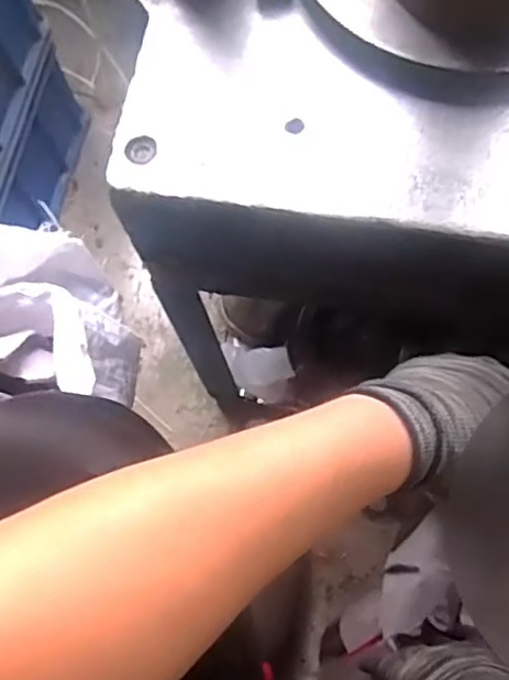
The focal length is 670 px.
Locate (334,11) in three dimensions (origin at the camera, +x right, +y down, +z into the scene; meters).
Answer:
(0.056, -0.212, 0.487)

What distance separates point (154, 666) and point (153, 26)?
0.430m

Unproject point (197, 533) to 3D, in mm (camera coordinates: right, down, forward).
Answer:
(-25, 85, 286)

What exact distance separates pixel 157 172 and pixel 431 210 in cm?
17.9

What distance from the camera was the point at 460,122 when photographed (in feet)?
1.513

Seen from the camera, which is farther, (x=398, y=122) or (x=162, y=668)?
(x=398, y=122)

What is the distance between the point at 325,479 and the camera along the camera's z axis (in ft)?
1.004

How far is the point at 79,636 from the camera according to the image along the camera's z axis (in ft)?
0.848

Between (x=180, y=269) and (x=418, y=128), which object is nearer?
(x=418, y=128)

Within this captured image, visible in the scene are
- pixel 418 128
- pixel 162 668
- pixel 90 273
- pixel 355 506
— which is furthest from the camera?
pixel 90 273

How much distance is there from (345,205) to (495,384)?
0.492 feet

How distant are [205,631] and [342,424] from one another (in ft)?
0.383

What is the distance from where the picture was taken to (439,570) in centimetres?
49.2

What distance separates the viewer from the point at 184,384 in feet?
2.916

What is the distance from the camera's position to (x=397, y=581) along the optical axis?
0.515m

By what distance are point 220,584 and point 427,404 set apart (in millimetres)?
141

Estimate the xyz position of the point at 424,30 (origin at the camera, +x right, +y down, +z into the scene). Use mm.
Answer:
(114, -197, 472)

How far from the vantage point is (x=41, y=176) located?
3.073 ft

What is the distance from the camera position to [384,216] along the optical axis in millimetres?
438

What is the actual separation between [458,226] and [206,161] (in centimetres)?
16.8

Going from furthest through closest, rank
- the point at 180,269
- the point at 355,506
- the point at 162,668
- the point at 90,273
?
1. the point at 90,273
2. the point at 180,269
3. the point at 355,506
4. the point at 162,668

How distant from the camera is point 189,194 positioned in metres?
0.458
